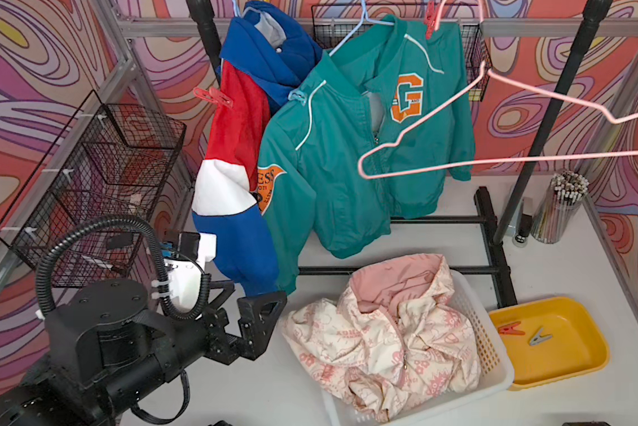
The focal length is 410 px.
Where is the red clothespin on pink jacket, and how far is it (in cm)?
(510, 328), 91.8 cm
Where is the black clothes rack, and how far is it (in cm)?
(500, 231), 99.4 cm
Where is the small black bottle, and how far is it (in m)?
(525, 225), 1.055 m
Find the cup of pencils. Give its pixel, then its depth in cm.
(567, 190), 94.9 cm
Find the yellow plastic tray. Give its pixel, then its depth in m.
(543, 341), 0.907 m
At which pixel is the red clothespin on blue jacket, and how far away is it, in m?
(220, 98), 0.548 m
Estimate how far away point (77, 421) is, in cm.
33.4
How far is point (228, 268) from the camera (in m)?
0.654
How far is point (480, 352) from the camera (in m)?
0.839
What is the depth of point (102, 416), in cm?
34.3
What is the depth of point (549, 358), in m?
0.879
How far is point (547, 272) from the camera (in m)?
1.033
